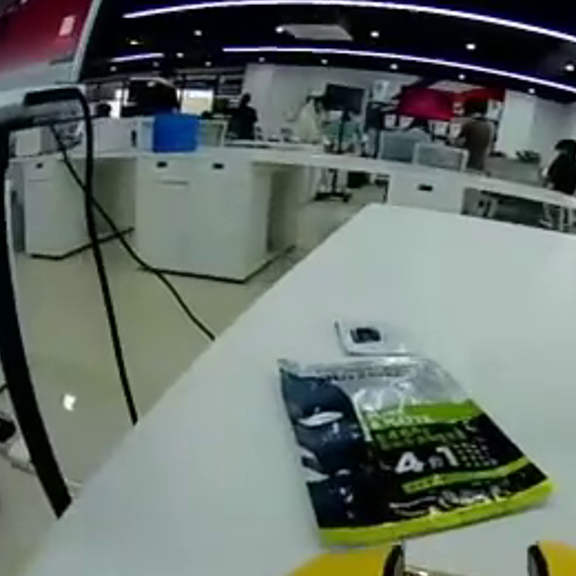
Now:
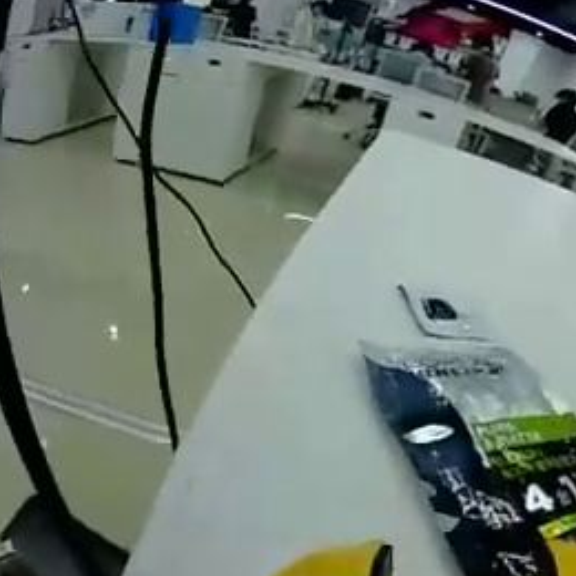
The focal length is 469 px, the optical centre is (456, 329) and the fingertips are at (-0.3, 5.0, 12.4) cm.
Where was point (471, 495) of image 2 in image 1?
[348, 462]
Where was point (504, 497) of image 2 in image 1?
[380, 464]
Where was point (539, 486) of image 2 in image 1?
[413, 454]
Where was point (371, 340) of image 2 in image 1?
[290, 358]
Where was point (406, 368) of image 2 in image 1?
[317, 376]
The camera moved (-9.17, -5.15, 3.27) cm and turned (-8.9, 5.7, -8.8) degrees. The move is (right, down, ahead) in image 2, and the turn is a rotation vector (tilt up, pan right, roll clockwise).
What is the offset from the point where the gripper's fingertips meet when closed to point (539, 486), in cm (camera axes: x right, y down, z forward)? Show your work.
Match in image 1: (413, 454)
Lens distortion: small
Without the rotation = (413, 454) rotated by (8.9, -5.7, 8.8) degrees = (354, 369)
Disparity in x = 354 - 539 = -185 px
Pixels from centre = 354 - 456 = -102 px
Depth = (focal length × move right - pixels from centre × move ahead) / disparity = (469 × (-9.17) - (-102) × 3.27) / (-185) = (-4300.73 - (-333.54)) / (-185) = -3967.19 / (-185) = 21.4 cm
Right of the camera ≈ 4.0 cm
Down from the camera ≈ 7.6 cm
From the fingertips = (right, down, depth) - fingertips = (4.0, 7.6, 21.4) - (-0.3, 5.0, 12.4) = (4.3, 2.6, 9.0) cm
Between the fingers? no
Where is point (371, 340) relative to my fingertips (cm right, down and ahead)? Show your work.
Match in image 1: (290, 358)
Lens distortion: small
Without the rotation = (290, 358) rotated by (8.9, -5.7, 8.8) degrees = (237, 254)
Disparity in x = 237 - 371 = -134 px
Pixels from centre = 237 - 456 = -219 px
Depth = (focal length × move right - pixels from centre × move ahead) / disparity = (469 × (-9.17) - (-219) × 3.27) / (-134) = (-4300.73 - (-716.13)) / (-134) = -3584.6 / (-134) = 26.8 cm
Right of the camera = (x - centre x) × depth / focal length = (371 - 456) × 26.8 / 469 = -4.9 cm
Down from the camera = (y - centre y) × depth / focal length = (340 - 329) × 26.8 / 469 = 0.6 cm
From the fingertips = (right, down, depth) - fingertips = (-4.9, 0.6, 26.8) - (-0.3, 5.0, 12.4) = (-4.6, -4.4, 14.4) cm
Between the fingers? no
